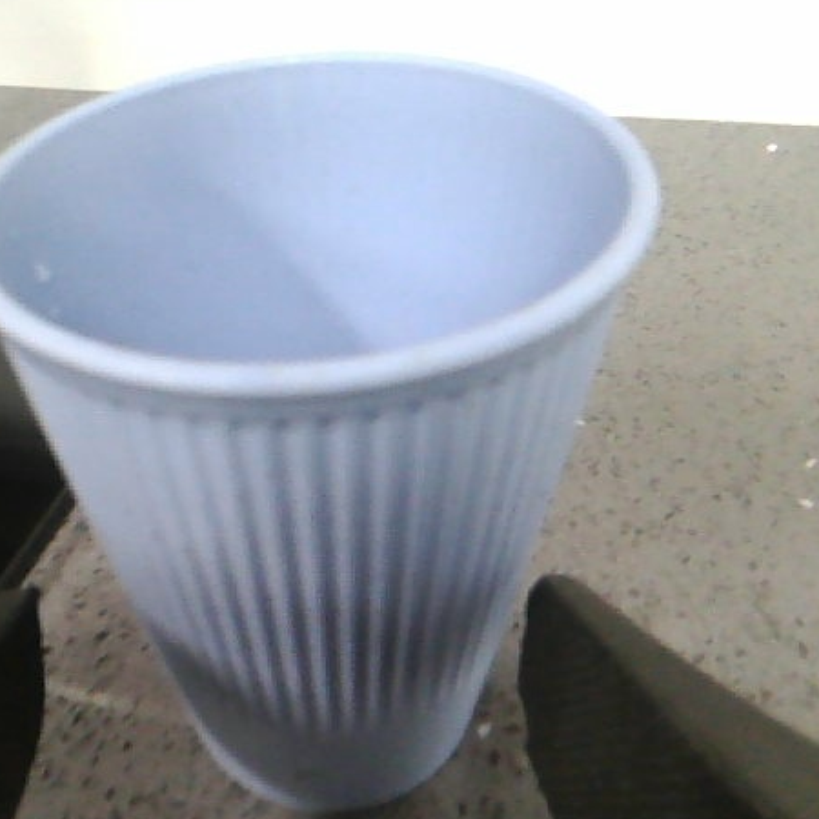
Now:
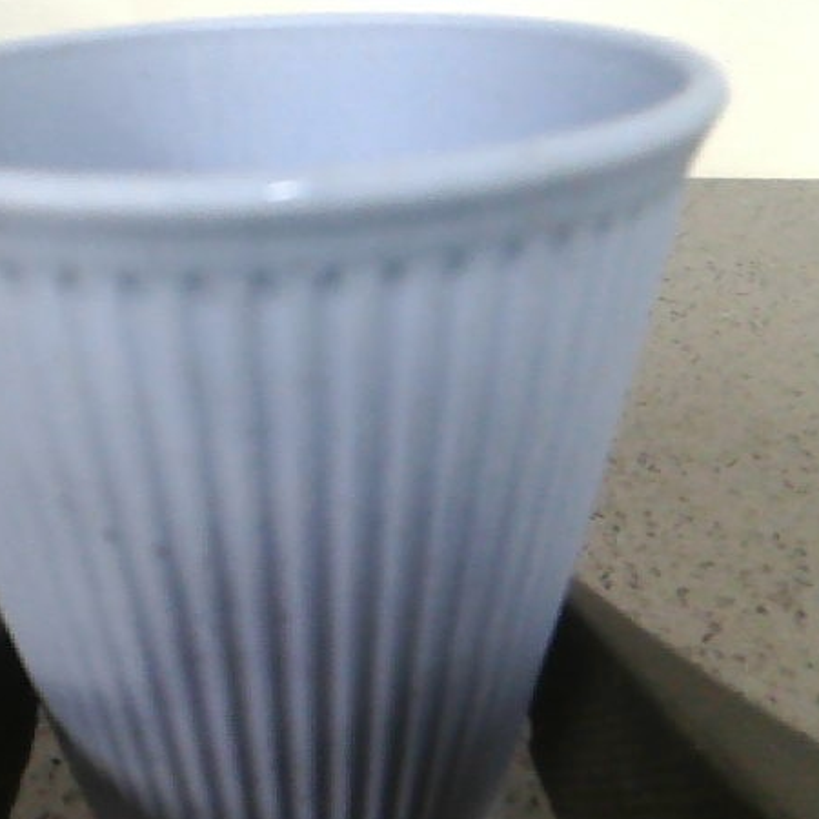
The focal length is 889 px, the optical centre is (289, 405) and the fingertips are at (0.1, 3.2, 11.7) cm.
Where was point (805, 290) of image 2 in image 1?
[809, 233]
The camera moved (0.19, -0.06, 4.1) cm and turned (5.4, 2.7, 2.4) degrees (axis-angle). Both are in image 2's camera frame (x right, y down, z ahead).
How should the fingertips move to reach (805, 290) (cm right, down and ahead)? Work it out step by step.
Match in image 1: (809, 233)
Lens distortion: small
Without the rotation = (809, 233) rotated by (-5.4, -2.7, -2.4) degrees = (742, 302)
Parallax in x = 742 - 805 = -63 px
Pixels from centre = 742 - 289 = 453 px
Depth = (focal length × move right - pixels from centre × move ahead) / parallax = (889 × 0.19 - 453 × 4.1) / (-63) = (168.91 - 1857.3) / (-63) = -1688.39 / (-63) = 26.8 cm
Right of the camera ≈ 15.4 cm
Down from the camera ≈ -3.4 cm
From the fingertips = (right, down, depth) - fingertips = (15.4, -3.4, 26.8) - (0.1, 3.2, 11.7) = (15.3, -6.6, 15.1) cm
Between the fingers? no
